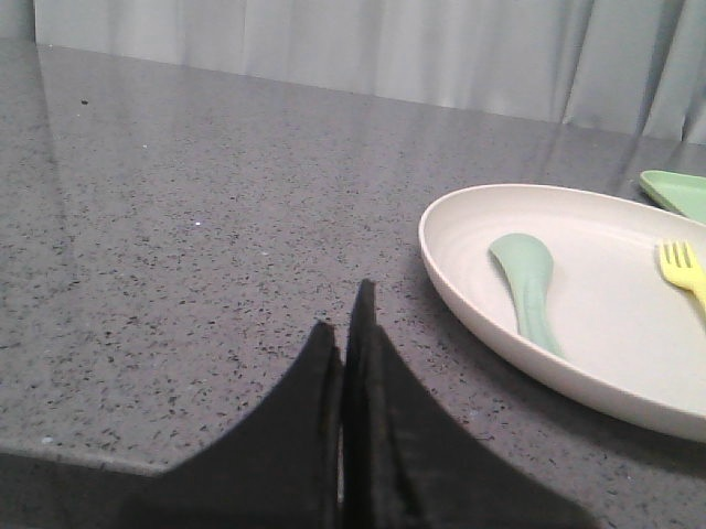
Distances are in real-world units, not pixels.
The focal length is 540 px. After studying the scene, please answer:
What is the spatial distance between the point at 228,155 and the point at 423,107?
1.150 ft

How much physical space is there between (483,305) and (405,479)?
228mm

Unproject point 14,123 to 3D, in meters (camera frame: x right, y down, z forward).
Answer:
(-0.281, -0.096, 0.452)

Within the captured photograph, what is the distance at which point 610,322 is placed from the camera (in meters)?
0.29

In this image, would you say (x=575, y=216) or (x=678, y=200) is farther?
(x=678, y=200)

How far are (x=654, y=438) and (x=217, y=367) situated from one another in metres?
0.18

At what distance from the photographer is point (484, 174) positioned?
49.8 cm

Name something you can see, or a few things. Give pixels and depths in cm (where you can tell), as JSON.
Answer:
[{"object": "fork", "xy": [681, 266], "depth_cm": 33.7}, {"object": "plate", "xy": [463, 291]}]

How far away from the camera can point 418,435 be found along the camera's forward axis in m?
0.07

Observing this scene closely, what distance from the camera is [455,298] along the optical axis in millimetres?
243

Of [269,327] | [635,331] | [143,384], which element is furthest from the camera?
[635,331]

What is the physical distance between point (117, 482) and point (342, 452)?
105 millimetres

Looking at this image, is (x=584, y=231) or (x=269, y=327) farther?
(x=584, y=231)

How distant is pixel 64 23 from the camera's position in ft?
2.41

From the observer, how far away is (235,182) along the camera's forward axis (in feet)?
1.32

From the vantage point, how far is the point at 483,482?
65mm

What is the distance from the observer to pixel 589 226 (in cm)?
37.7

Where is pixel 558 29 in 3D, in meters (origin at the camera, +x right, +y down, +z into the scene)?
(0.261, -0.269, 0.695)
